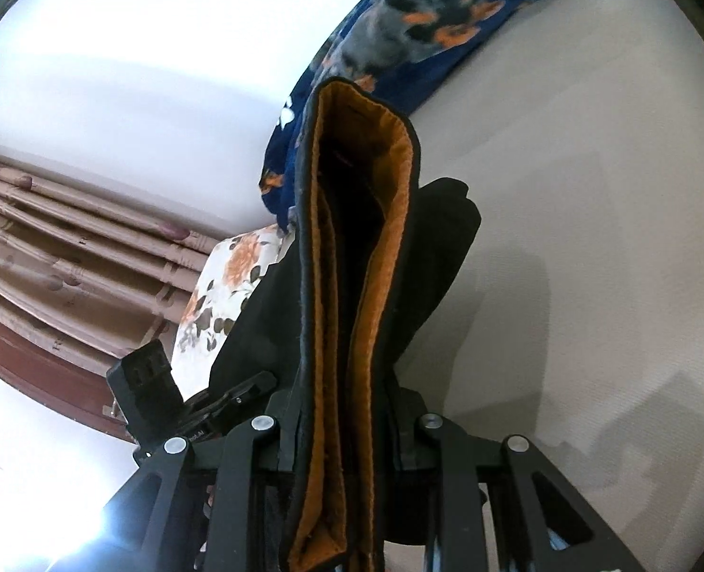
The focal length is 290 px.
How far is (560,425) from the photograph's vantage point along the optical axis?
0.10m

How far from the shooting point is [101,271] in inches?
32.39

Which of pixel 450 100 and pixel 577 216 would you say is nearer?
pixel 577 216

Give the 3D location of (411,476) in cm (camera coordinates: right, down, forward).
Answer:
(1.6, 4.9, 6.2)

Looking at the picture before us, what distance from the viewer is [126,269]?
2.939 ft

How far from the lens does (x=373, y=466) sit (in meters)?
0.07

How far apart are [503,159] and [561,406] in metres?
0.18

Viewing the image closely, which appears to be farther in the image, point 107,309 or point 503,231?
point 107,309

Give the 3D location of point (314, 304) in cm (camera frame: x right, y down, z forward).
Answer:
(-1.0, 0.5, 7.5)

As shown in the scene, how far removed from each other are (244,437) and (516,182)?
0.22 meters

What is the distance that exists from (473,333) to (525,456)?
12.5 cm

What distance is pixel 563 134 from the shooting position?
144 mm

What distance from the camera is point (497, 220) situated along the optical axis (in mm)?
186

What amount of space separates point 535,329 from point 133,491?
0.609ft

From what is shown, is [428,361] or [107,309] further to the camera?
[107,309]

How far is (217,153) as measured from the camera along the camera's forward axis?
0.71 m

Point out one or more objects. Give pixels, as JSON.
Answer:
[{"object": "waistband", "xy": [354, 301]}]

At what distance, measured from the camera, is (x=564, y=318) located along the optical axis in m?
0.12
